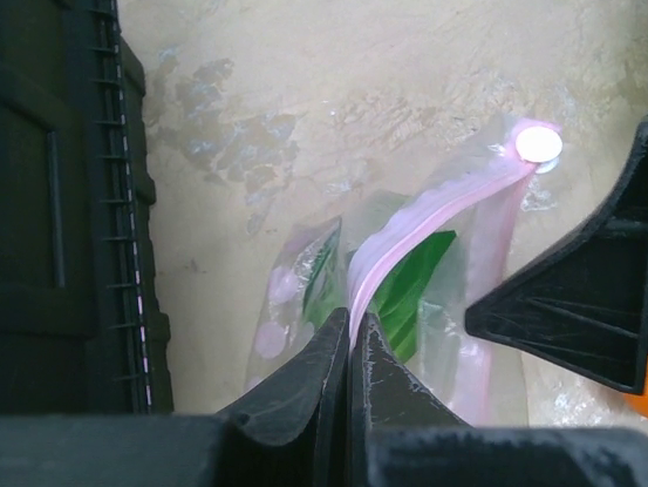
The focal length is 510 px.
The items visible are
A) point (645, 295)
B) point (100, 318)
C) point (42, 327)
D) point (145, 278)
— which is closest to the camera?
point (645, 295)

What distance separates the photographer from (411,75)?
1.507 ft

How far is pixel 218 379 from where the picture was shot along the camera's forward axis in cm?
42.2

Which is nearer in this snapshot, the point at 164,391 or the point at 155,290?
the point at 164,391

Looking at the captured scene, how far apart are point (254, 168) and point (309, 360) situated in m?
0.370

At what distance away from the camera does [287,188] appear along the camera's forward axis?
1.474 feet

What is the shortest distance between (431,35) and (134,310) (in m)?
0.351

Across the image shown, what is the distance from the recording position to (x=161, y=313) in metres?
0.421

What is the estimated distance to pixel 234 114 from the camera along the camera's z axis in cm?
46.9

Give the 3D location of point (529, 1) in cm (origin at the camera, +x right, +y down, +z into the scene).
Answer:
(19.7, -23.3, 46.2)

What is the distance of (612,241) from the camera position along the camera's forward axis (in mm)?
172

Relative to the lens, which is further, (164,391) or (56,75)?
(164,391)

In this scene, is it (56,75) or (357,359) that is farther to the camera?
(56,75)

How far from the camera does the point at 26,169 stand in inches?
11.26

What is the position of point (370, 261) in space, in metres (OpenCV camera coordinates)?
(0.013, 0.005, 0.136)

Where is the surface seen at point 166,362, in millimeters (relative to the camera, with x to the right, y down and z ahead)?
(-125, 95, 426)

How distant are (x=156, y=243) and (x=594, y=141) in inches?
15.61

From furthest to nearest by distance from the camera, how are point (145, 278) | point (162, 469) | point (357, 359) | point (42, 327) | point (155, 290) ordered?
point (155, 290) → point (145, 278) → point (42, 327) → point (357, 359) → point (162, 469)

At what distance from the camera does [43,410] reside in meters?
0.262

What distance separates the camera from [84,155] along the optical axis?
1.096 ft

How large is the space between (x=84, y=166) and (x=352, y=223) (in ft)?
0.661

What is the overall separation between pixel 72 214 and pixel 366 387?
0.894 feet

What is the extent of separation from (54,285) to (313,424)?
258 mm
